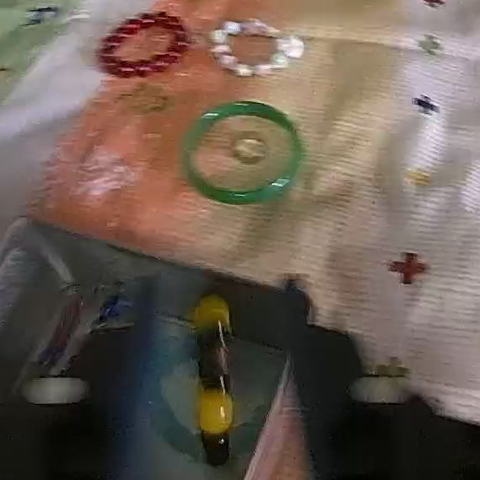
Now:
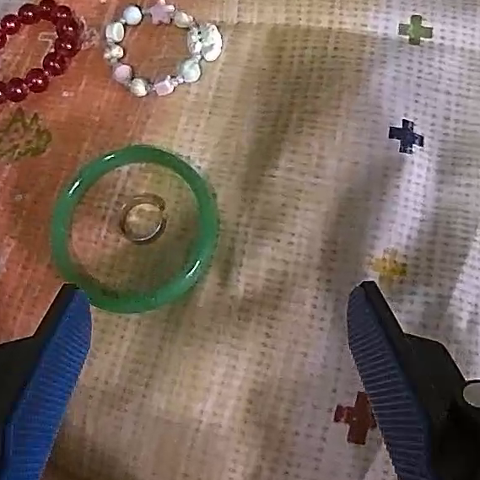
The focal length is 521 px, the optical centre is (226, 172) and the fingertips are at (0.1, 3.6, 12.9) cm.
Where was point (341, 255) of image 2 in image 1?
[386, 172]
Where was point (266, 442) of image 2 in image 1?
[344, 287]
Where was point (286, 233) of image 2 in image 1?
[350, 158]
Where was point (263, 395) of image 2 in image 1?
[339, 256]
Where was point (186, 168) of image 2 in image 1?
[280, 119]
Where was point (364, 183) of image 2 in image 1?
[400, 131]
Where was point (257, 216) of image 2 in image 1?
[329, 148]
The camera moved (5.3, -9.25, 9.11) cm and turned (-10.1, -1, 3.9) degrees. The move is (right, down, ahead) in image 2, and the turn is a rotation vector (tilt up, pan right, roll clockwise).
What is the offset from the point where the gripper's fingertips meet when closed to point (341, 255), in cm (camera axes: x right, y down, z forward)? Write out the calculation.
In image 1: (386, 172)
Lens distortion: small
Corrected for the turn = (386, 172) rotated by (10.1, 1, -3.9) degrees = (395, 67)
Disparity in y = 67 - 255 = -188 px
Pixels from centre = 67 - 172 = -105 px
Depth = (focal length * move down - pixels from centre * move ahead) / disparity = (521 * (-9.25) - (-105) * 9.11) / (-188) = (-4819.25 - (-956.55)) / (-188) = -3862.7 / (-188) = 20.5 cm
Right of the camera ≈ 4.6 cm
Down from the camera ≈ 3.4 cm
From the fingertips = (right, down, depth) - fingertips = (4.6, 3.4, 20.5) - (0.1, 3.6, 12.9) = (4.5, -0.2, 7.6) cm
If I closed now, would that point be between the fingertips? no
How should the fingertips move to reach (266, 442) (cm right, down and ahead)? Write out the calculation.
In image 1: (344, 287)
Lens distortion: too large to triangulate
Depth by eye ≈ 17.6 cm
Right of the camera ≈ 1.5 cm
Down from the camera ≈ 10.1 cm
From the fingertips = (right, down, depth) - fingertips = (1.5, 10.1, 17.6) - (0.1, 3.6, 12.9) = (1.4, 6.5, 4.7) cm
If I closed now, would that point be between the fingertips? no
